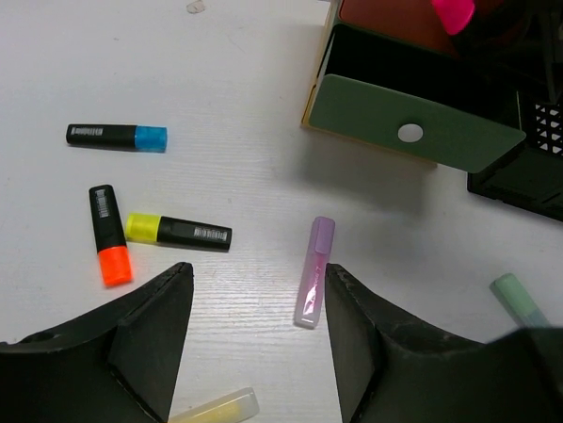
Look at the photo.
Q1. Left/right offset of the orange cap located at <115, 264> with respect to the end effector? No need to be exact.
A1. Left: 14 centimeters

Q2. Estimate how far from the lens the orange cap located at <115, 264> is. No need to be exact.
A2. 35 centimeters

